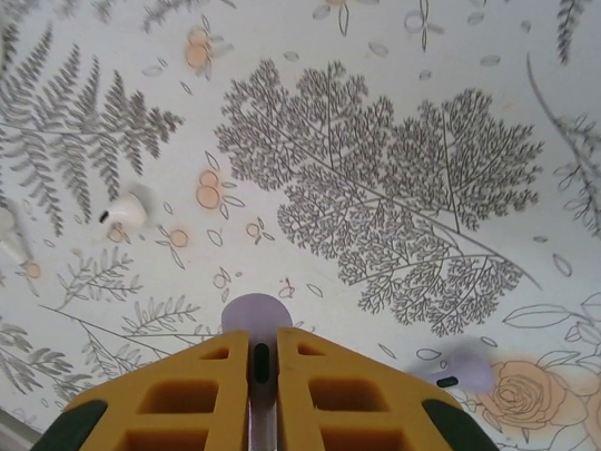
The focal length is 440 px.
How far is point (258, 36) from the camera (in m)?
0.18
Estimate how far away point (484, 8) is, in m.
0.15
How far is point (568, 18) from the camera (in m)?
0.14
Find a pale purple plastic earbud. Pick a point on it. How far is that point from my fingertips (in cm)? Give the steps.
Where the fingertips would meet: at (263, 352), depth ≈ 9.4 cm
Pale purple plastic earbud: at (468, 372), depth ≈ 15.4 cm
Ahead = object depth − fingertip depth = 15.4 − 9.4 = 6.0 cm
Right of the fingertips ≈ 7.3 cm
Down from the fingertips ≈ 2.9 cm
Straight-line distance = √(ahead² + right² + down²) = √(6.0² + 7.3² + 2.9²) = 9.9 cm
